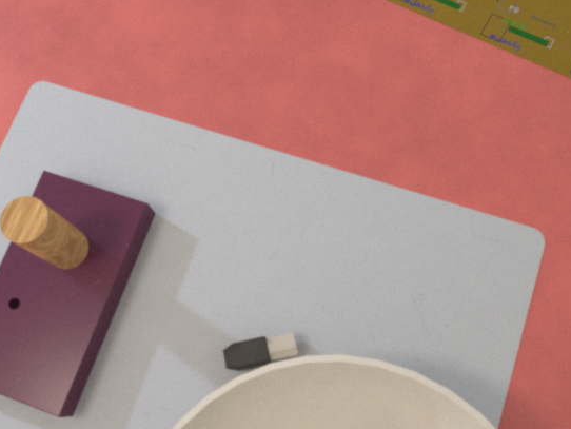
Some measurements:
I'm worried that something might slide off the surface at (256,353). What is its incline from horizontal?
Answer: about 0°
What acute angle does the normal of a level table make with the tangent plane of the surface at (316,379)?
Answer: about 29°
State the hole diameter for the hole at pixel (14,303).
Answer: about 0.007m
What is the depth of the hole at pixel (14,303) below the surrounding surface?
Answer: about 0.008m
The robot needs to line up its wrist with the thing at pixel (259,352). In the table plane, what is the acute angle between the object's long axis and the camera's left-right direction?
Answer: about 13°
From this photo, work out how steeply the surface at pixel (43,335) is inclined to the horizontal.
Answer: about 0°
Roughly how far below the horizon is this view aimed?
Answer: about 71°
